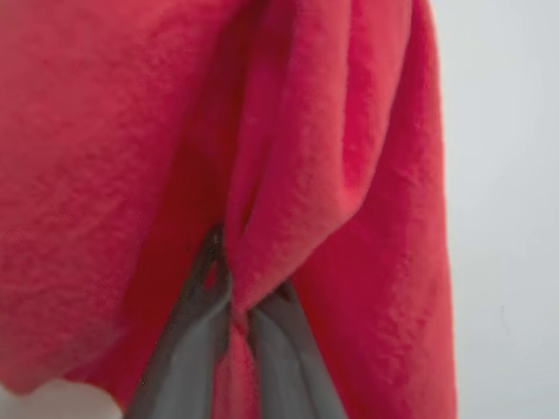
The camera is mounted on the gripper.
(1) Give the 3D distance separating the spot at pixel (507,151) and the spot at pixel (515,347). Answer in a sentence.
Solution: The direct distance between the spot at pixel (507,151) and the spot at pixel (515,347) works out to 0.223 m.
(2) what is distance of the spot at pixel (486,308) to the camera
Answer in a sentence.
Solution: In this image, the depth of the spot at pixel (486,308) is roughly 0.479 m.
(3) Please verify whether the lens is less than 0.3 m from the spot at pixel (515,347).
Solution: no
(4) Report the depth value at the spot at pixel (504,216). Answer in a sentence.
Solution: The spot at pixel (504,216) lies at roughly 0.472 m from the camera.
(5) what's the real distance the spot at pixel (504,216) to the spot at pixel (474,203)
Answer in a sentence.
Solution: The segment joining the spot at pixel (504,216) and the spot at pixel (474,203) has a length of 0.041 m.
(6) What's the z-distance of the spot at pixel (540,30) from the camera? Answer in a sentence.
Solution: The estimated depth of the spot at pixel (540,30) from the camera is 0.466 m.
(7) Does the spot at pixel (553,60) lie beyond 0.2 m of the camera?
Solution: yes
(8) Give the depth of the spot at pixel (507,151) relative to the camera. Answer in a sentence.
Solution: The spot at pixel (507,151) appears at a camera distance of 0.464 m.
